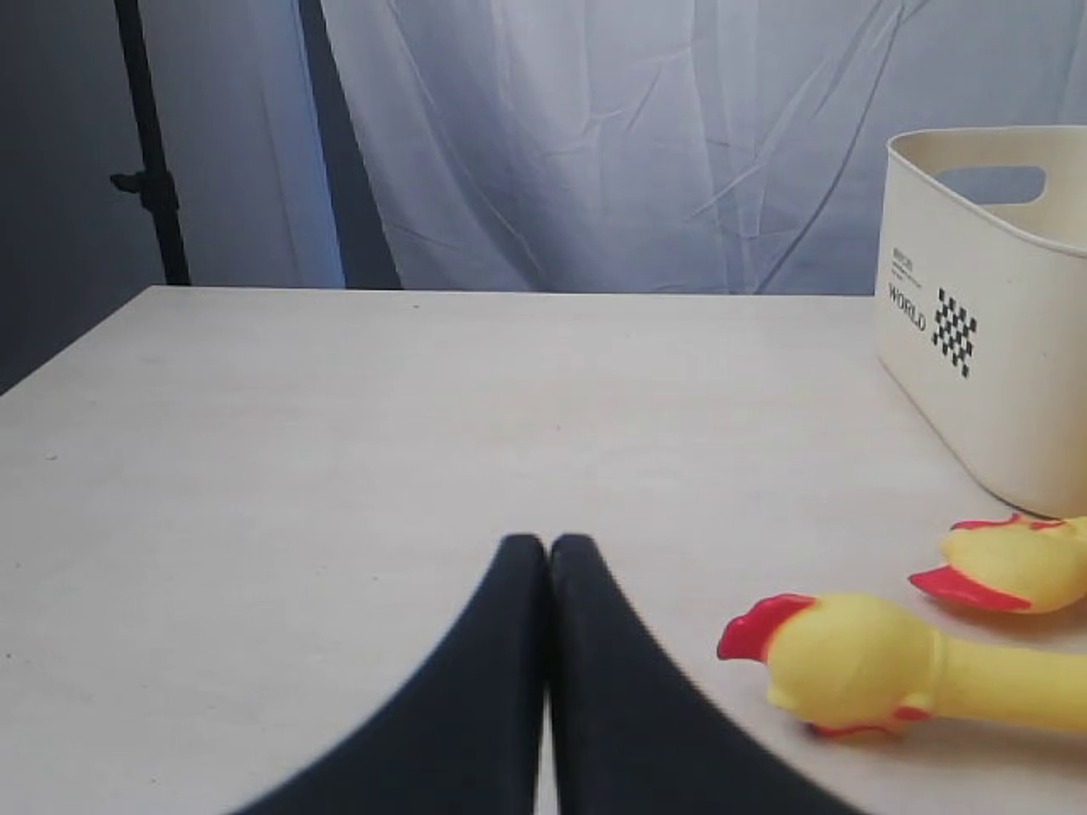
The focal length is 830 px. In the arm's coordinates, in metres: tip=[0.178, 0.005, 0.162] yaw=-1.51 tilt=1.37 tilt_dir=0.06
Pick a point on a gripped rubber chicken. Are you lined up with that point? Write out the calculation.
Gripped rubber chicken: at (855, 663)
Where the gripper would land if lowered vertically: below the image
Offset right in the image ≈ 0.107 m
Offset up in the image ≈ 0.111 m
Image right, in the arm's axes = (cos(yaw), sin(yaw)) = (cos(-1.51), sin(-1.51)) = (0.061, -0.998)
Image up, in the arm's axes = (-sin(yaw), cos(yaw)) = (0.998, 0.061)
Move = offset right × image right + offset up × image up = 0.107 × (0.061, -0.998) + 0.111 × (0.998, 0.061) = (0.117, -0.100) m
New position = tip + move = (0.178, 0.005) + (0.117, -0.100) = (0.295, -0.095) m
Length of the move = √(0.117² + (-0.100)²) = 0.154 m
Lined up (within 0.02 m)? 0.154 ≥ 0.02, so no
